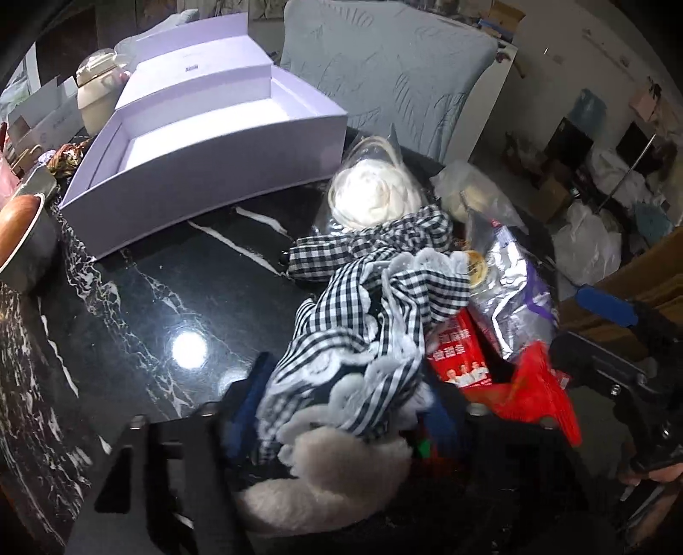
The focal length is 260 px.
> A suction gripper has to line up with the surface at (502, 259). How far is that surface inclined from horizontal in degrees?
47 deg
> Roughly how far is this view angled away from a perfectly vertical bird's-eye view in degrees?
33 deg
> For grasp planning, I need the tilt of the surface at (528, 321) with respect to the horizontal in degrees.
34 deg
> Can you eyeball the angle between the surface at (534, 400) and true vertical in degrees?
58 deg
